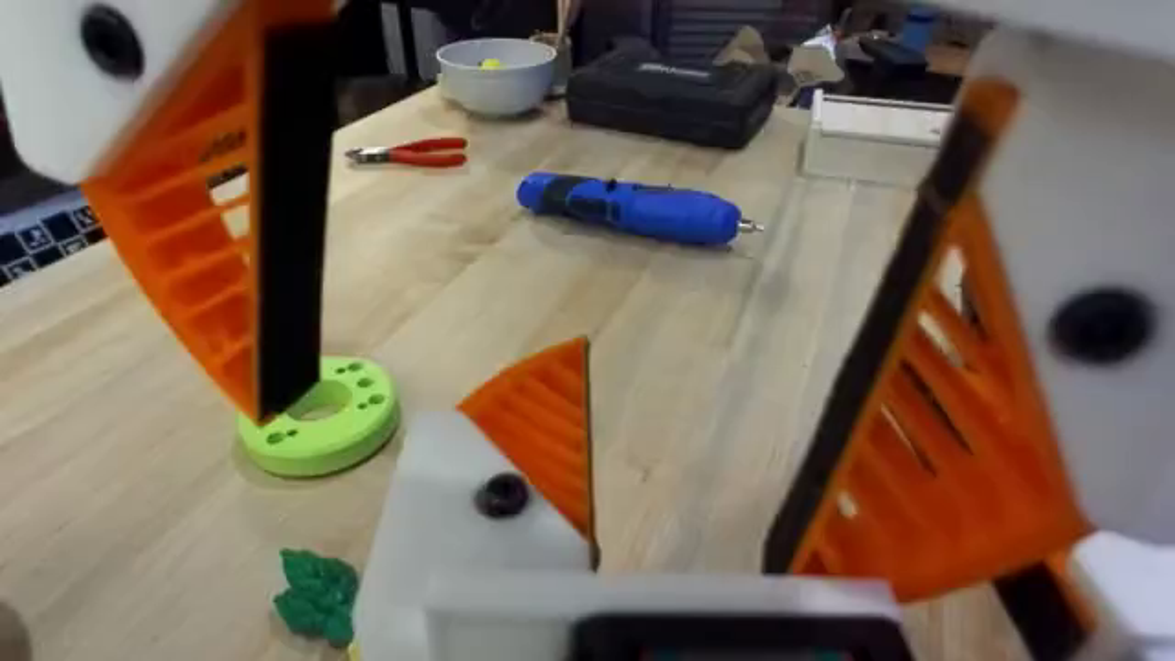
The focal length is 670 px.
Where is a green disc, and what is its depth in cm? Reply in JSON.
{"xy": [333, 430], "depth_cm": 37.5}
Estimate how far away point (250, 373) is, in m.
0.158
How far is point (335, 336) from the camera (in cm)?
48.1
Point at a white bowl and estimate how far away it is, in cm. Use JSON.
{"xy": [503, 90], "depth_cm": 81.6}
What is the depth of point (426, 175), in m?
0.717
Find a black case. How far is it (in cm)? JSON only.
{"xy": [704, 107], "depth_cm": 76.4}
